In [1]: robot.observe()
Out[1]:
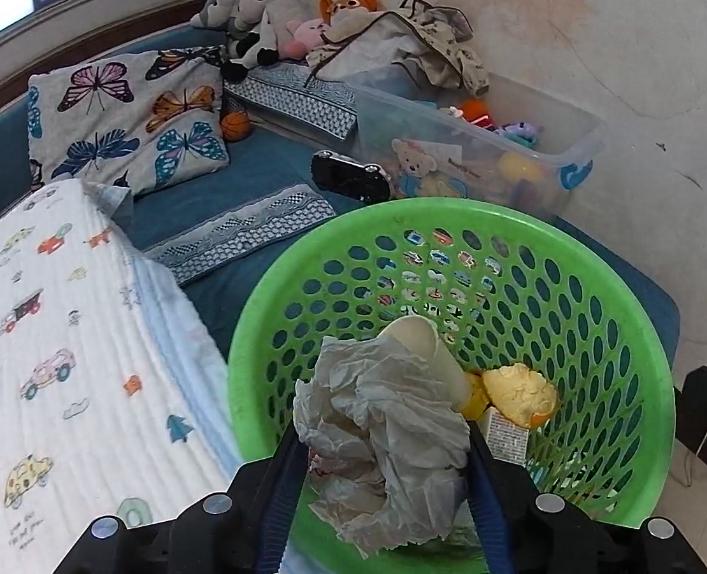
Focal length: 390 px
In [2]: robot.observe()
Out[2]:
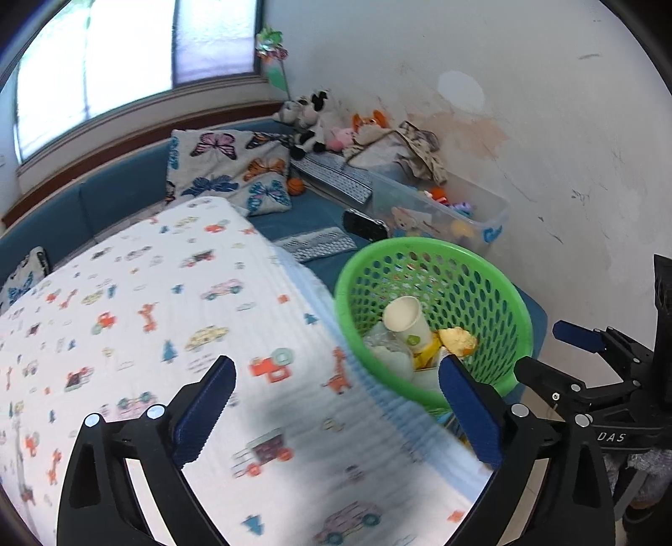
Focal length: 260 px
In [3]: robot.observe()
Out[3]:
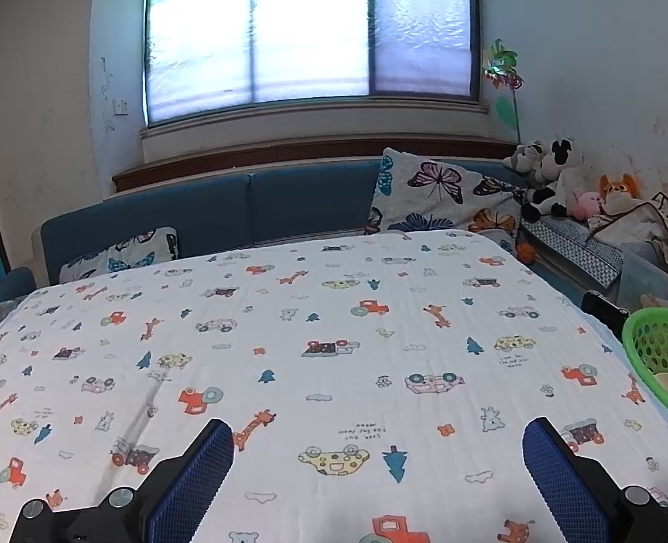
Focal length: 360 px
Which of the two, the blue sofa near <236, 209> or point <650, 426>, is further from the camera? blue sofa near <236, 209>
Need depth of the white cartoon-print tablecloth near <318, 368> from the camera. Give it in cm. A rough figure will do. 33
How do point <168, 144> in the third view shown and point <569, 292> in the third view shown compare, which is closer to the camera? point <569, 292> in the third view shown
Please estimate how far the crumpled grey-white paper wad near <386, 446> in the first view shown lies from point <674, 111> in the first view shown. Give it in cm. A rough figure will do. 78
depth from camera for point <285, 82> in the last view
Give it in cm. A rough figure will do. 190
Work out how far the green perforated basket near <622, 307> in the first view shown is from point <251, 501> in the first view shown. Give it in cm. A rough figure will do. 26
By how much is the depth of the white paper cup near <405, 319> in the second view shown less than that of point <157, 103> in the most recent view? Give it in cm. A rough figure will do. 144
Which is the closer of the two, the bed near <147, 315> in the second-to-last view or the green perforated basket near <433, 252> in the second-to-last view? bed
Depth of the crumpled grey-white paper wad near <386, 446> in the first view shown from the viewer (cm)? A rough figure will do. 9
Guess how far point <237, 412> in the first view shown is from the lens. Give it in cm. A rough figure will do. 18
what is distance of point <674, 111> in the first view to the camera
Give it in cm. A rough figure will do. 48
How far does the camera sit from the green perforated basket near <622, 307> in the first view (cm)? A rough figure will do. 23
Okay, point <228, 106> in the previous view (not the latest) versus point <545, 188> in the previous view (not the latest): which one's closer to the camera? point <545, 188> in the previous view (not the latest)
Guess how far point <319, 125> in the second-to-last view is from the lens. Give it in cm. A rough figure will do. 106
